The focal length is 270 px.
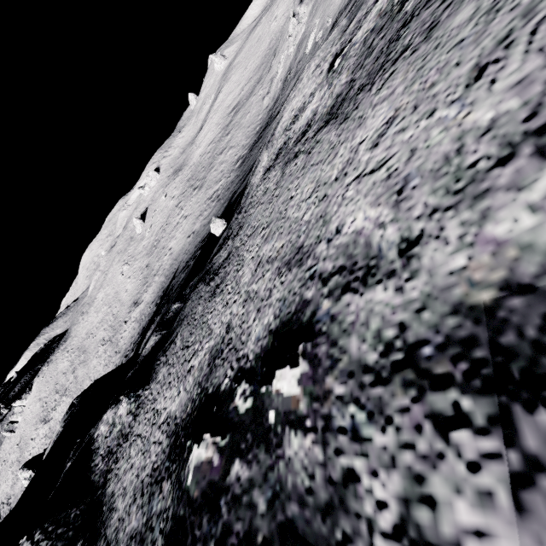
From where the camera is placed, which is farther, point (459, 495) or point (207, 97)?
point (207, 97)

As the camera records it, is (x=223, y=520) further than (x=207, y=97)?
No

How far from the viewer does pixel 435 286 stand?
2.22 ft

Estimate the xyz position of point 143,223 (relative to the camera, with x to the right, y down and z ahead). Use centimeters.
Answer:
(-2685, -1037, 5672)

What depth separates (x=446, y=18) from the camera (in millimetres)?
1043

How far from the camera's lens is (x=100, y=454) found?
8.27 ft

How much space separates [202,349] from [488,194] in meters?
1.73

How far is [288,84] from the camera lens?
76.3 ft

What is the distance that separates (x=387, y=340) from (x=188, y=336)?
6.43 feet

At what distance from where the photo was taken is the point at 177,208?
41.5 metres

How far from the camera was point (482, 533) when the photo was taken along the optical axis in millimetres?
417

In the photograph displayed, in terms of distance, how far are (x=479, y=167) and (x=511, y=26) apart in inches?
17.0

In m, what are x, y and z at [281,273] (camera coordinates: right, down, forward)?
(0.04, 0.00, 1.35)

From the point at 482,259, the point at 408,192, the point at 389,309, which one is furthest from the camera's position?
the point at 408,192

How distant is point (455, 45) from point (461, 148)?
1.53 ft

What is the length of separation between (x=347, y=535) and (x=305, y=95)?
2823 millimetres

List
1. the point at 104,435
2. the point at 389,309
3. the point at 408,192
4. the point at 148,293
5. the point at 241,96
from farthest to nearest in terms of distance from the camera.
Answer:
the point at 241,96, the point at 148,293, the point at 104,435, the point at 408,192, the point at 389,309

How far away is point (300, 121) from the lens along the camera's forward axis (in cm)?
230

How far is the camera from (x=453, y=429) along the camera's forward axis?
0.51 m

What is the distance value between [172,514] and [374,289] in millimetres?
1232

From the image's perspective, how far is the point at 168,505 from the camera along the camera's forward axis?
1225mm

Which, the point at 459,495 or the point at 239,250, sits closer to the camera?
the point at 459,495

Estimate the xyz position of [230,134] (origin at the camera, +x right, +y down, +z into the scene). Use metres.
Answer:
(-5.44, -17.85, 35.16)
